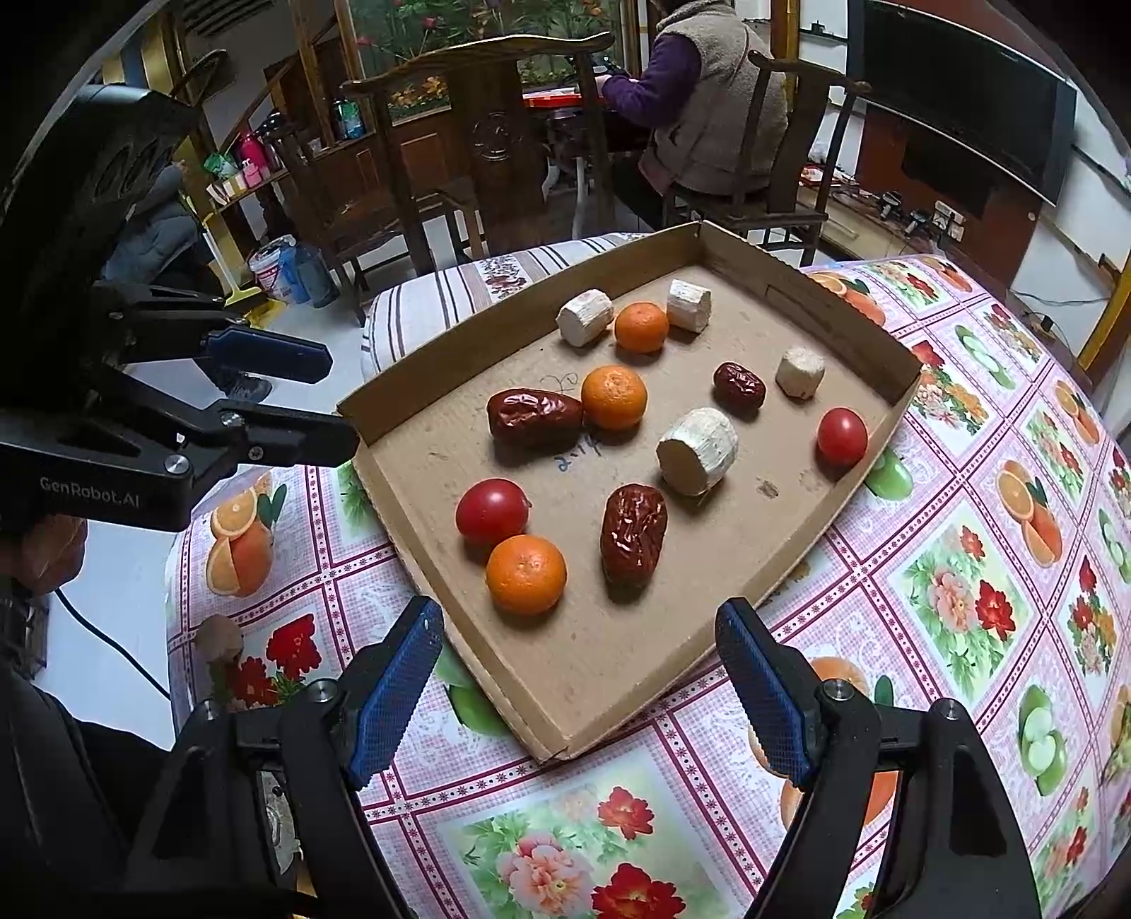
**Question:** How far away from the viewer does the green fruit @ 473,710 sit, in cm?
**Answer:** around 16.9 cm

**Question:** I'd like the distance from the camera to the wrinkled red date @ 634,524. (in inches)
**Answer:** around 7.0 in

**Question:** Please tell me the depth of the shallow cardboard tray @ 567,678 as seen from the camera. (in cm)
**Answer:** around 17.2 cm

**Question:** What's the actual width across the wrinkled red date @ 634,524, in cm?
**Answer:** around 2.7 cm

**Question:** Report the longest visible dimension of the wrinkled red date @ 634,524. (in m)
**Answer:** around 0.043 m

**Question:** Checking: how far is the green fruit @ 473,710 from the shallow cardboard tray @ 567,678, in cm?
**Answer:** around 4.4 cm

